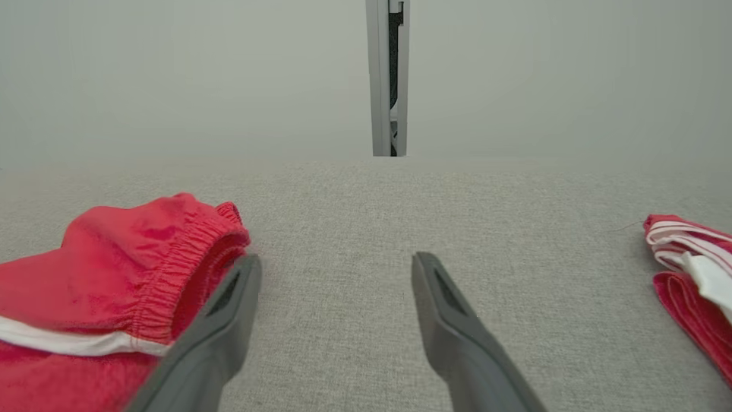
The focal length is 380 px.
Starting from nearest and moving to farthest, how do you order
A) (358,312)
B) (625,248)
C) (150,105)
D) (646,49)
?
(358,312) → (625,248) → (646,49) → (150,105)

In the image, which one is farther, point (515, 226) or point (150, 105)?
point (150, 105)

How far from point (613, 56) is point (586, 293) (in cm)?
49.2

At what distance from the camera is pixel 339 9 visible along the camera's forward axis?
1.890 feet

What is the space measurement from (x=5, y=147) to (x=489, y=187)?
104.9cm

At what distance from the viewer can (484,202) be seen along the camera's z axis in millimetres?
326

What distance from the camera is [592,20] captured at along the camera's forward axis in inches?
21.71

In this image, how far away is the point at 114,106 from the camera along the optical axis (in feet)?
2.289

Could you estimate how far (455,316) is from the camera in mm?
83

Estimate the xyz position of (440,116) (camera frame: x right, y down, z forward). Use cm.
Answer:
(12.7, -15.4, 66.2)

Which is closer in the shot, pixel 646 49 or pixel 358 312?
pixel 358 312

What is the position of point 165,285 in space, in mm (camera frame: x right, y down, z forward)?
(-94, 37, 169)

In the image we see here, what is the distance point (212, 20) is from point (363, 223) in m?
0.507

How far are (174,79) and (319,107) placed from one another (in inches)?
10.83

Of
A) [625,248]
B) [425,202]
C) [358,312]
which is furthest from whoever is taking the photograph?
[425,202]

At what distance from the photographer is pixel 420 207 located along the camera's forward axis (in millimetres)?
317

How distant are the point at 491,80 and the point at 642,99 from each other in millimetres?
225

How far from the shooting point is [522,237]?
0.282 meters

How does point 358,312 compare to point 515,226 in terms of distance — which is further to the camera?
point 515,226

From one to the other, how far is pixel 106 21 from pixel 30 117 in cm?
32.2

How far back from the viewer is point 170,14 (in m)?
0.596

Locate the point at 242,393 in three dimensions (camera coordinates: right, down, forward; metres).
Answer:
(-0.061, 0.093, 0.182)

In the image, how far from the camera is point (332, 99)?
25.87 inches
